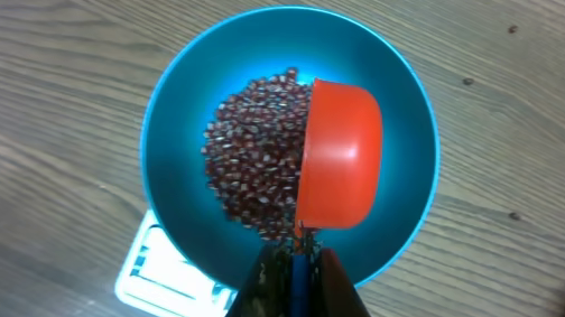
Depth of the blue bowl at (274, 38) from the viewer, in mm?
Around 237 millimetres.
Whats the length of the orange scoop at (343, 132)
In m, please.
Around 0.055 metres.
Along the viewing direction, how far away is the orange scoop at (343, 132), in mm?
Around 133 millimetres.
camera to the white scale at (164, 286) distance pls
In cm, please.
Around 26.5 centimetres.
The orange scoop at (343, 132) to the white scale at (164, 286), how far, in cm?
Around 21.0 centimetres.
